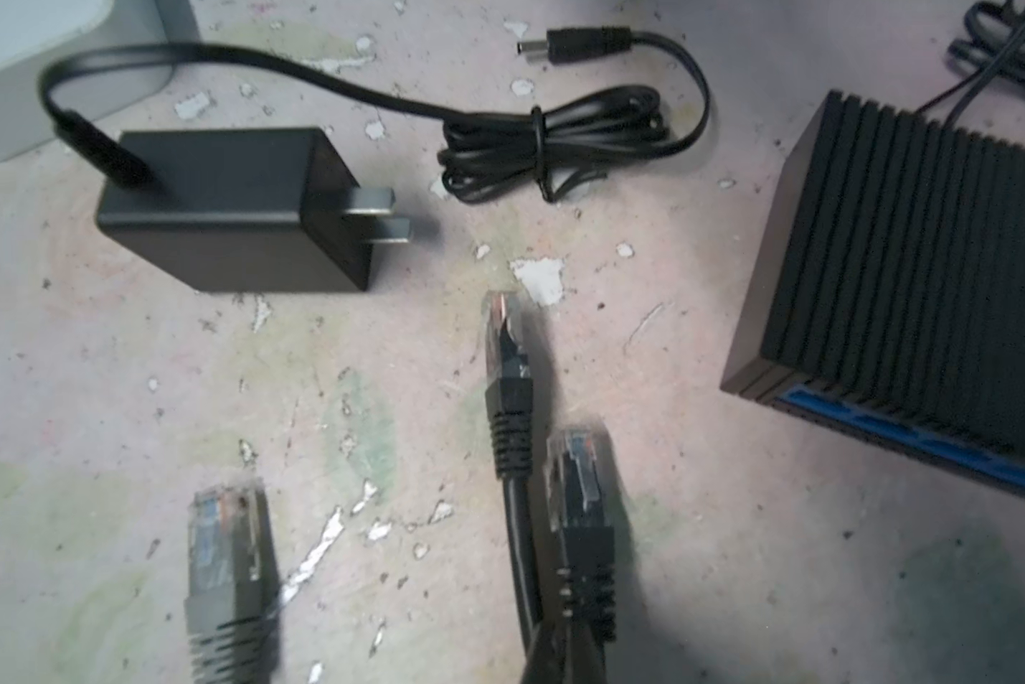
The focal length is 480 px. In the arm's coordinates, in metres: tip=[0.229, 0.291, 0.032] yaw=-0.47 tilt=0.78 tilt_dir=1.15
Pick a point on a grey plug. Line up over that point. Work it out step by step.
Grey plug: at (224, 530)
Where the gripper would land: (555, 628)
Offset right in the picture ≈ -0.078 m
Offset up in the picture ≈ 0.020 m
Picture right, in the arm's axes = (cos(yaw), sin(yaw)) = (cos(-0.47), sin(-0.47)) = (0.892, -0.453)
Picture up, in the arm's axes = (-sin(yaw), cos(yaw)) = (0.453, 0.892)
Move = offset right · picture right + offset up · picture up = -0.078 · (0.892, -0.453) + 0.020 · (0.453, 0.892) = (-0.061, 0.053) m
Goal = tip + move = (0.229, 0.291) + (-0.061, 0.053) = (0.168, 0.344) m
Length of the move = √((-0.061)² + 0.053²) = 0.081 m
Lined up already (within 0.02 m)? 0.081 ≥ 0.02, so no
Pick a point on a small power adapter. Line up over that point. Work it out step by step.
Small power adapter: at (229, 209)
Where the gripper would land: (555, 628)
Offset right in the picture ≈ -0.072 m
Offset up in the picture ≈ 0.084 m
Picture right, in the arm's axes = (cos(yaw), sin(yaw)) = (cos(-0.47), sin(-0.47)) = (0.892, -0.453)
Picture up, in the arm's axes = (-sin(yaw), cos(yaw)) = (0.453, 0.892)
Move = offset right · picture right + offset up · picture up = -0.072 · (0.892, -0.453) + 0.084 · (0.453, 0.892) = (-0.026, 0.108) m
Goal = tip + move = (0.229, 0.291) + (-0.026, 0.108) = (0.203, 0.399) m
Length of the move = √((-0.026)² + 0.108²) = 0.111 m
Lined up already (within 0.02 m)? 0.111 ≥ 0.02, so no
